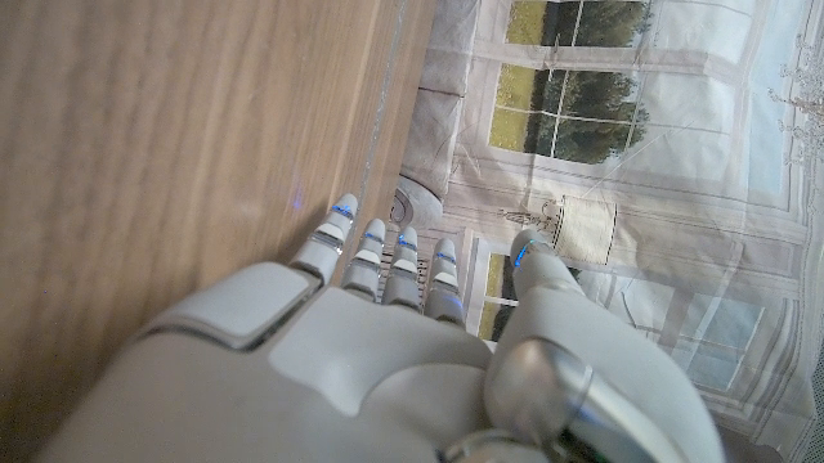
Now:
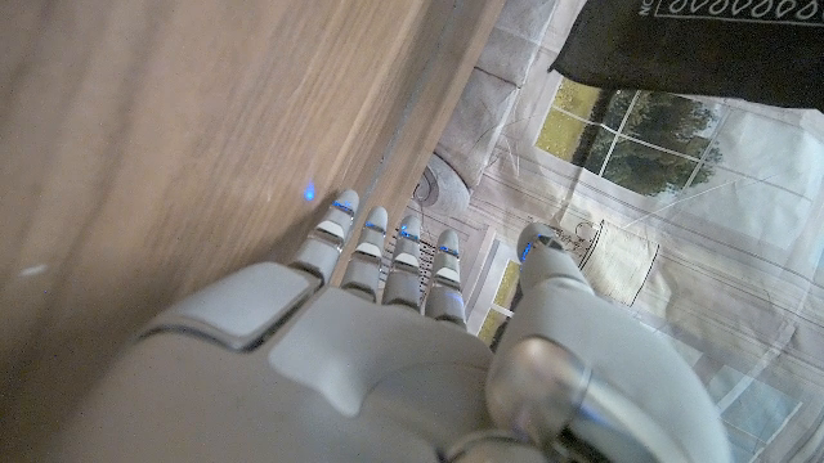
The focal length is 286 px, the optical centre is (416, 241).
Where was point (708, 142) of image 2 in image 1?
[635, 105]
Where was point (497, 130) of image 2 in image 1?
[452, 139]
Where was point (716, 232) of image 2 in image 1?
[660, 180]
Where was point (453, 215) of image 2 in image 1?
[431, 226]
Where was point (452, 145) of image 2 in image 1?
[415, 164]
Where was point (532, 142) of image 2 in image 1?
[485, 142]
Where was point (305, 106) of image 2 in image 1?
[294, 215]
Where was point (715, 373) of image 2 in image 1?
[689, 302]
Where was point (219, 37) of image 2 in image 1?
[237, 215]
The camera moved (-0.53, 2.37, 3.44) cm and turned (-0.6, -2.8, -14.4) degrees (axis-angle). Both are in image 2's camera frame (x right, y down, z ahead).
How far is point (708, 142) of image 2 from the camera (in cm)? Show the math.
Match in image 1: (635, 105)
Lens distortion: small, but non-square pixels can throw off triangulation
Depth ≈ 46.6 cm
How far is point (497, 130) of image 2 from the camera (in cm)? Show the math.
Match in image 1: (452, 139)
Lens distortion: small
Corrected for the turn = (452, 139) rotated by (0.6, 2.8, 14.4) degrees = (491, 149)
Shift in y = 149 - 130 = 19 px
Pixels from centre = 149 - 241 = -92 px
Depth = (focal length × move down - pixels from centre × move ahead) / shift = (286 × 2.37 - (-92) × 3.44) / 19 = (677.82 - (-316.48)) / 19 = 994.3 / 19 = 52.3 cm
